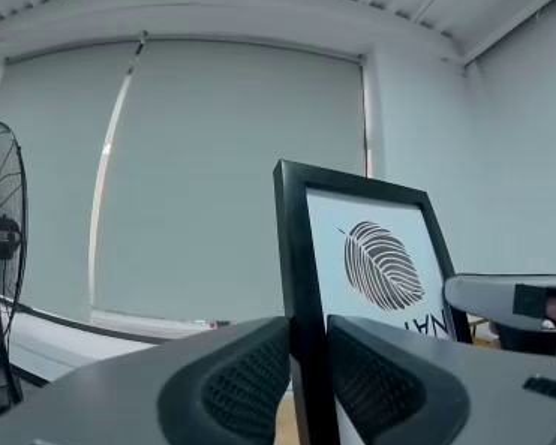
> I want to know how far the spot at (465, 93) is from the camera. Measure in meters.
1.686
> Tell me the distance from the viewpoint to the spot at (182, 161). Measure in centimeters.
163.0
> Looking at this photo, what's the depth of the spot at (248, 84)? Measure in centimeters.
171.1
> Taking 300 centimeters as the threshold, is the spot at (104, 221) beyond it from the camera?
No.
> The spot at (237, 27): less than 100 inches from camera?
Yes.
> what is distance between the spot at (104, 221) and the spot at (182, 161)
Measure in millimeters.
756
